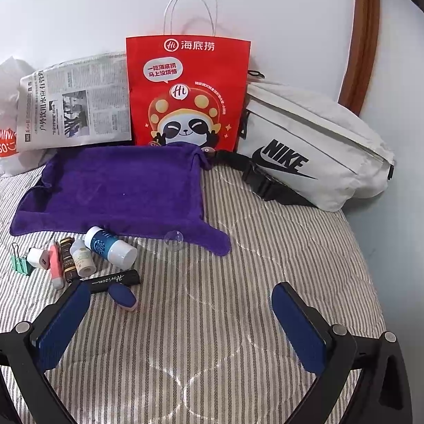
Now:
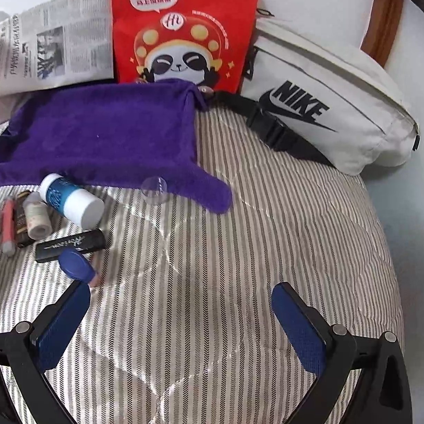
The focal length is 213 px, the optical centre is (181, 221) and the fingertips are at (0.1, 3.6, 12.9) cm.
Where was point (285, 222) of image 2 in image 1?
[272, 258]
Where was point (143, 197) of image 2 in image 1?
[166, 245]
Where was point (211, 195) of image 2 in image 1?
[216, 243]
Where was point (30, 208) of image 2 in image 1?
[78, 253]
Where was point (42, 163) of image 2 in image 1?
[80, 216]
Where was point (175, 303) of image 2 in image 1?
[193, 319]
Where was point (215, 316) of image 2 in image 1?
[221, 327]
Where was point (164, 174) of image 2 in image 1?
[181, 229]
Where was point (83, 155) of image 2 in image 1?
[114, 211]
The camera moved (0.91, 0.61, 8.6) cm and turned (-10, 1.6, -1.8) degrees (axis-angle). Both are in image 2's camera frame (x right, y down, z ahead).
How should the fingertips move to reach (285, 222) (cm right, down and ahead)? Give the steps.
Match in image 1: (272, 258)
Lens distortion: large, but it mostly cancels out here
Without the rotation = (272, 258) rotated by (10, -1.6, 1.8) degrees = (263, 223)
Shift in x = 263 - 285 = -22 px
Pixels from centre = 263 - 181 = 82 px
Depth = (focal length · move right - pixels from centre · move ahead) / shift = (213 · 0.91 - 82 · 8.6) / (-22) = (193.83 - 705.2) / (-22) = -511.37 / (-22) = 23.2 cm
Right of the camera ≈ 12.4 cm
Down from the camera ≈ 0.2 cm
Offset = (right, down, depth) - fingertips = (12.4, 0.2, 23.2) - (0.1, 3.6, 12.9) = (12.3, -3.4, 10.3) cm
Between the fingers? no
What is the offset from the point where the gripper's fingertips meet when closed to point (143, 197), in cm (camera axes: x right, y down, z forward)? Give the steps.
Match in image 1: (166, 245)
Lens distortion: small
Without the rotation = (166, 245) rotated by (10, -1.6, 1.8) degrees = (160, 207)
Shift in x = 160 - 143 = 17 px
Pixels from centre = 160 - 181 = -21 px
Depth = (focal length · move right - pixels from centre · move ahead) / shift = (213 · 0.91 - (-21) · 8.6) / 17 = (193.83 - (-180.6)) / 17 = 374.43 / 17 = 22.0 cm
Right of the camera = (x - centre x) · depth / focal length = (143 - 181) · 22.0 / 213 = -3.9 cm
Down from the camera = (y - centre y) · depth / focal length = (197 - 221) · 22.0 / 213 = -2.5 cm
Offset = (right, down, depth) - fingertips = (-3.9, -2.5, 22.0) - (0.1, 3.6, 12.9) = (-4.0, -6.1, 9.1) cm
Between the fingers? no
